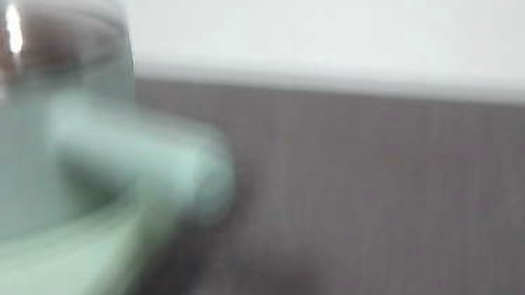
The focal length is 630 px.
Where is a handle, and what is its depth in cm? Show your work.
Location: (117, 142)
Edge pixels: (50, 115), (234, 186)
Size in pixels = √((234 − 50)² + (186 − 115)²) = 197 px
Actual size ≈ 8.9 cm
Distance from the camera = focal length × actual size / size in pixels = 630 × 8.9 / 197 = 28.5 cm
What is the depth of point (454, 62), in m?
0.713
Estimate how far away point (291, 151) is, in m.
0.539
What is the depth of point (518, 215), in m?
0.456
